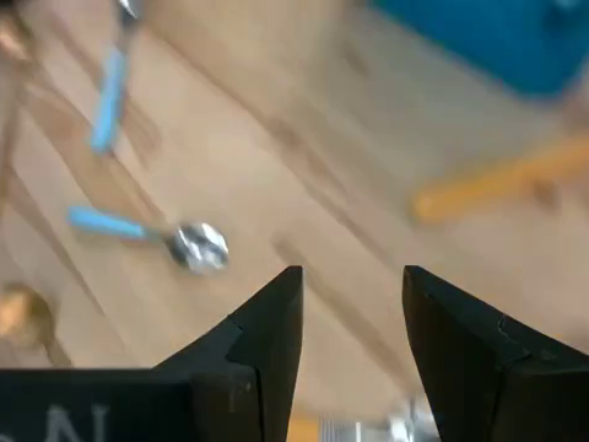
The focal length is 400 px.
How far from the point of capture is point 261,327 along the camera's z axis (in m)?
0.071

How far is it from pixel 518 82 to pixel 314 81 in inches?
4.97

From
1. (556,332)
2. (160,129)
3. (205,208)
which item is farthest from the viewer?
(160,129)

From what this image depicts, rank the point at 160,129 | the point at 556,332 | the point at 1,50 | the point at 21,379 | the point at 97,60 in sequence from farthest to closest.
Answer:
the point at 1,50
the point at 97,60
the point at 160,129
the point at 556,332
the point at 21,379

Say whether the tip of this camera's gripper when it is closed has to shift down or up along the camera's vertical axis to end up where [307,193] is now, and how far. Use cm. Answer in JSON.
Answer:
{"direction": "up", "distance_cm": 3.5}

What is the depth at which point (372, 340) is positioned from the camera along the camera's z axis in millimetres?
224

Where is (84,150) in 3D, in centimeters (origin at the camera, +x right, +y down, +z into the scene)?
(-18.1, -6.1, 35.6)

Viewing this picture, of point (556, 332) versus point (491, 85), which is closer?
point (556, 332)

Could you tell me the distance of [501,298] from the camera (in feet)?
0.652

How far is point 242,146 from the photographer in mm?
286

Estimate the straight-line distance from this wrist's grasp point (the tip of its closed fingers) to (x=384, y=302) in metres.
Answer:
0.124

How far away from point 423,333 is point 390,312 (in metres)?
0.138

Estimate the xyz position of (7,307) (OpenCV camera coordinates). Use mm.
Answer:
(-222, 67, 326)

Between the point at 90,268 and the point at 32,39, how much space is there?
25.1 cm

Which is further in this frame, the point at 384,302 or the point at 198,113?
the point at 198,113

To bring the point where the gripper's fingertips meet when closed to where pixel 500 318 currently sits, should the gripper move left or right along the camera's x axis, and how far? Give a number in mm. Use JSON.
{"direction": "right", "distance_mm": 20}

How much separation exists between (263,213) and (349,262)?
6.9cm

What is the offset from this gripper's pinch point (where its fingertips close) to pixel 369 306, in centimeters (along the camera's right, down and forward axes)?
(2.5, 3.2, 11.9)

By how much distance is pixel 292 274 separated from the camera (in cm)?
10.0

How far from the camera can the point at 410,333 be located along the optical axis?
0.323 feet

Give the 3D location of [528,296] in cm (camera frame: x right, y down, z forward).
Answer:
(11.9, 3.8, 19.4)

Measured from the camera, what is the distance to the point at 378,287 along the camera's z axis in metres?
0.227

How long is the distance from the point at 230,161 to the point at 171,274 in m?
0.091

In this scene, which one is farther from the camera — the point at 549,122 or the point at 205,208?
the point at 205,208

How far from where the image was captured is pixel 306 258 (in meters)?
0.250

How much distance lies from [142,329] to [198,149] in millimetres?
136

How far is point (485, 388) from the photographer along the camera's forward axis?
0.065 m
